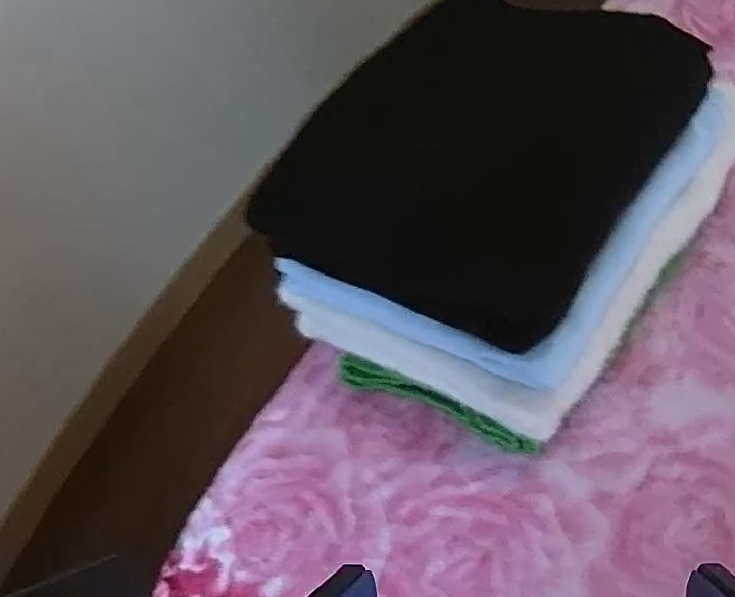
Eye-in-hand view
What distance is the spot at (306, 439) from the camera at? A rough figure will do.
48 centimeters
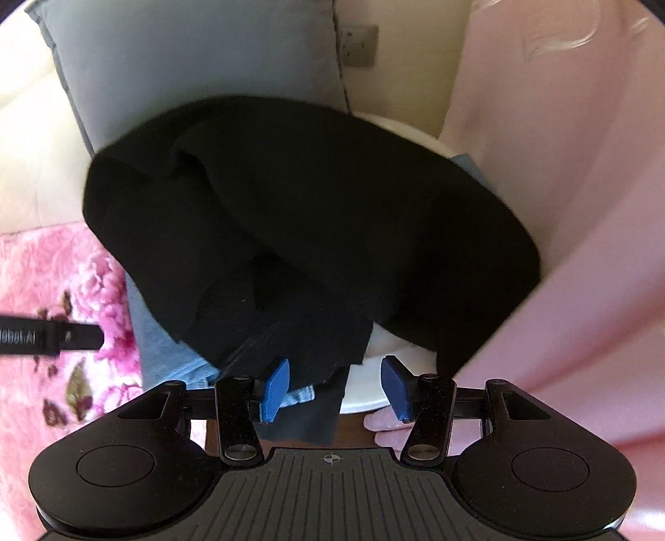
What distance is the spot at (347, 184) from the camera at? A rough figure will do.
30 centimeters
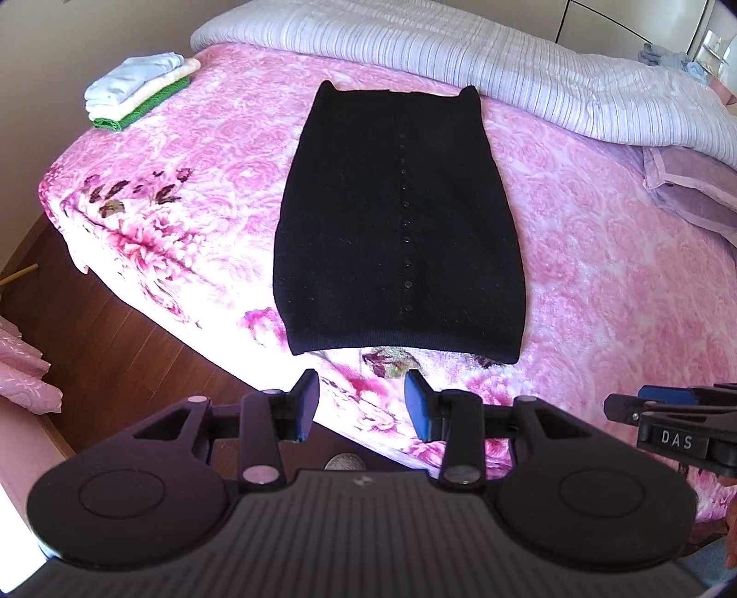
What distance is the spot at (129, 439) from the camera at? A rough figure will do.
6 centimeters
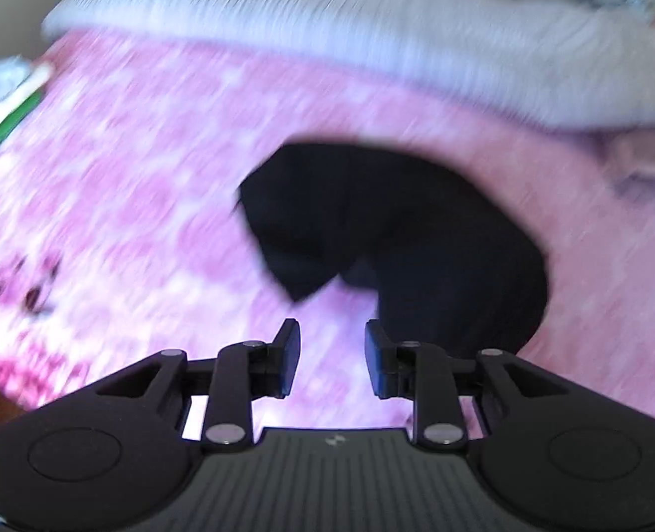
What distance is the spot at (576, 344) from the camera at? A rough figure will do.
51 centimeters
